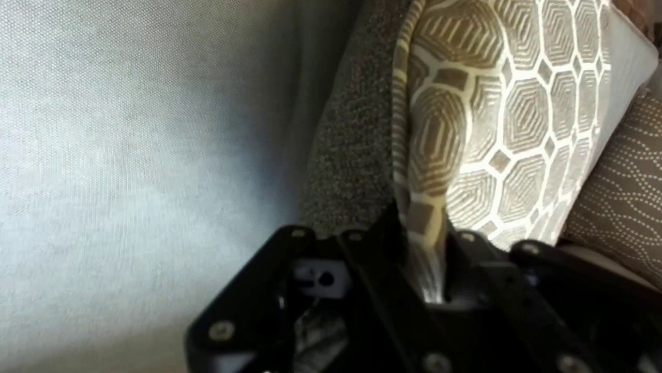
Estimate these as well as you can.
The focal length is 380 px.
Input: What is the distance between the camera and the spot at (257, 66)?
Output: 295 mm
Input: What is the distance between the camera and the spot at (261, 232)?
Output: 357 mm
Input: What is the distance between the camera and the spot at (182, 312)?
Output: 333 mm
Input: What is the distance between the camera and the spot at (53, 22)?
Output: 208 mm
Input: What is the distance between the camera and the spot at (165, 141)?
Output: 269 mm
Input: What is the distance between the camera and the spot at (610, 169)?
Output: 1111 mm
